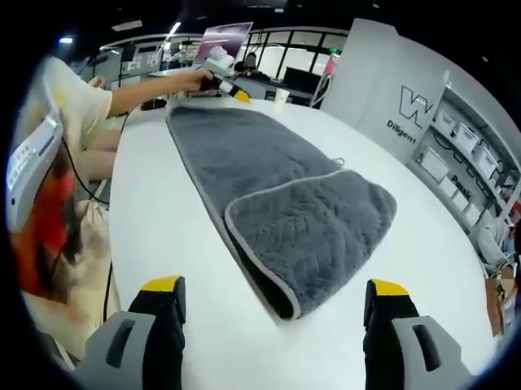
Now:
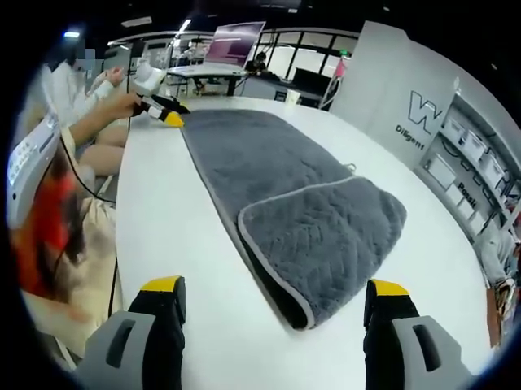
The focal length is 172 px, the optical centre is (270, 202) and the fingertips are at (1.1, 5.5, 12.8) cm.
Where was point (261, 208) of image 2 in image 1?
[247, 202]
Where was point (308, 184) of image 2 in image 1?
[295, 179]
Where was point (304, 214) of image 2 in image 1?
[290, 207]
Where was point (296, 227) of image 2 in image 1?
[282, 219]
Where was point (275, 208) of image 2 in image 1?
[261, 201]
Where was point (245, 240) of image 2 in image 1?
[232, 233]
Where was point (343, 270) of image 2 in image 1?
[330, 260]
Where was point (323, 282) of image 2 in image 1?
[310, 271]
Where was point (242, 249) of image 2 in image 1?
[229, 241]
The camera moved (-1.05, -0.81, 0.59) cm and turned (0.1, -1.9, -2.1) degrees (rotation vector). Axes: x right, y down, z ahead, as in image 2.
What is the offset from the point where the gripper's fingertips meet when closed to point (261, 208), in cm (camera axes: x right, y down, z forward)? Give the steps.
Same point in image 1: (247, 202)
Lens distortion: small
Corrected for the turn = (247, 202) rotated by (-0.1, 1.9, 2.1) degrees = (253, 202)
Disparity in x = 253 - 261 = -8 px, too small to triangulate
Depth by eye ≈ 20.8 cm
Right of the camera = (x - centre x) · depth / focal length = (261 - 270) · 20.8 / 172 = -1.1 cm
Down from the camera = (y - centre y) · depth / focal length = (208 - 202) · 20.8 / 172 = 0.7 cm
From the fingertips = (right, down, depth) - fingertips = (-1.1, 0.7, 20.8) - (1.1, 5.5, 12.8) = (-2.2, -4.8, 8.0) cm
Between the fingers? no
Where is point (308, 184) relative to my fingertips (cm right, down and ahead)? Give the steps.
Same point in image 1: (295, 179)
Lens distortion: small
Corrected for the turn = (295, 179) rotated by (-0.1, 1.9, 2.1) degrees = (302, 180)
Disparity in x = 302 - 308 = -6 px, too small to triangulate
Depth by eye ≈ 28.2 cm
Right of the camera ≈ 6.5 cm
Down from the camera ≈ -3.0 cm
From the fingertips = (right, down, depth) - fingertips = (6.5, -3.0, 28.2) - (1.1, 5.5, 12.8) = (5.4, -8.5, 15.4) cm
Between the fingers? no
